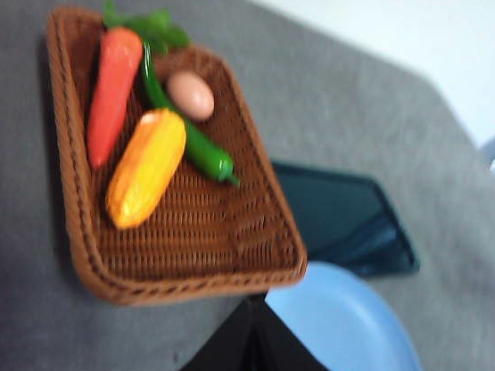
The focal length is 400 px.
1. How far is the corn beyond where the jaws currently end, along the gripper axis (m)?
0.218m.
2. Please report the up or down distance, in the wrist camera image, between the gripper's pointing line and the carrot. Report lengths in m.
Looks like 0.045m up.
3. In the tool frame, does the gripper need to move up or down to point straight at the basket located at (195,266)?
Go down.
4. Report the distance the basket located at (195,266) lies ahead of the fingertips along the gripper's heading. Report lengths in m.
0.218m more.
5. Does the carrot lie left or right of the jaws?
Going by the photo, left.
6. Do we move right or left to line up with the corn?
left
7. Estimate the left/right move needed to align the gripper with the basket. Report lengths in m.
0.053m to the left, roughly.
